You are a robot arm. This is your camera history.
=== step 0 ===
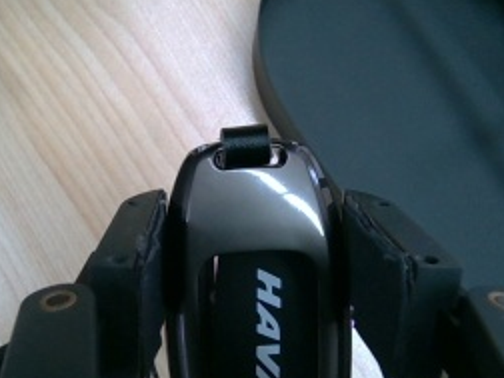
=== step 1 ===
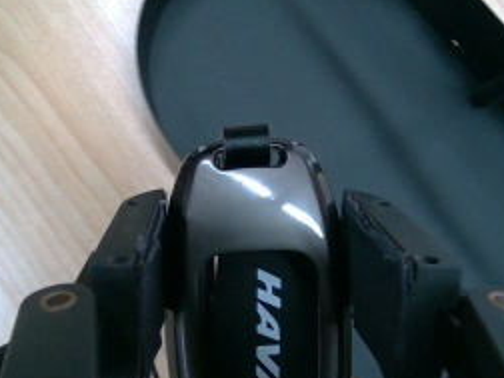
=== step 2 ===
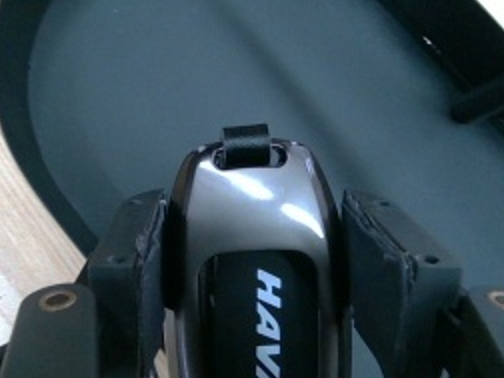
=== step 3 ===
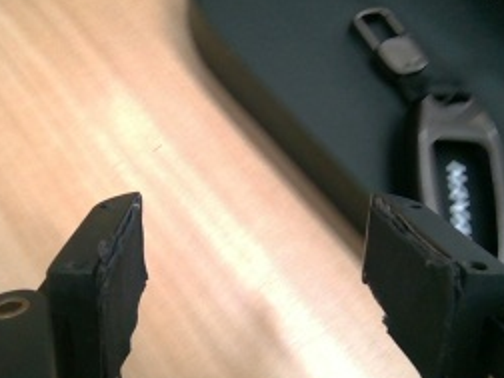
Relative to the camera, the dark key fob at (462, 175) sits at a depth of 18.2 centimeters.
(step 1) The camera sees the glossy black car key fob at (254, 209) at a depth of 8.5 centimeters.
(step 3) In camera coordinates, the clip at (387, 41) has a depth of 21.7 centimeters.
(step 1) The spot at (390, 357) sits 7.5 centimeters from the camera.
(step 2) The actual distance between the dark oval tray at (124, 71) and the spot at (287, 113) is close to 6.6 centimeters.
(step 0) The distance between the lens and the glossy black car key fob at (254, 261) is 8.2 centimeters.
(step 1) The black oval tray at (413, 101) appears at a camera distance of 23.2 centimeters.
